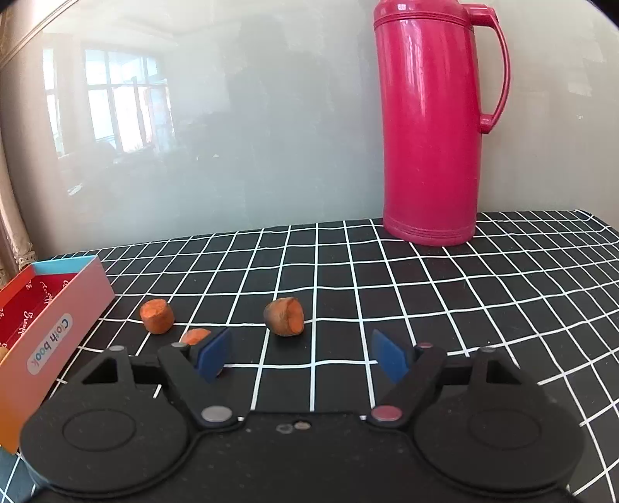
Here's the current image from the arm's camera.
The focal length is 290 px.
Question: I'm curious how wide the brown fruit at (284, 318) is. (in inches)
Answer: 1.2in

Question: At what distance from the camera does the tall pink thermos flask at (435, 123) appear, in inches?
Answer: 10.5in

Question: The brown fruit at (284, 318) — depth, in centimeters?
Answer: 21.1cm

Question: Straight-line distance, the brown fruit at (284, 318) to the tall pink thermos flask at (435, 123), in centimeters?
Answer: 25.8cm

